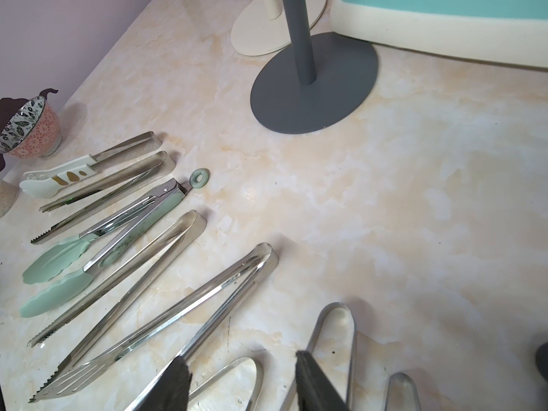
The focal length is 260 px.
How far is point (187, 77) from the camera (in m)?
0.401
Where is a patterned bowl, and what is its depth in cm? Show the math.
Position in the image: (31, 133)
Edges: (11, 154), (54, 113)
Apparent span = sqrt((54 - 11)**2 + (154 - 113)**2) = 59 px
Real span ~ 9.6 cm
Distance = focal length * real span / apparent span = 260 * 9.6 / 59 = 42.3 cm
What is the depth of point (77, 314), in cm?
29.2
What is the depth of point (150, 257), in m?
0.284
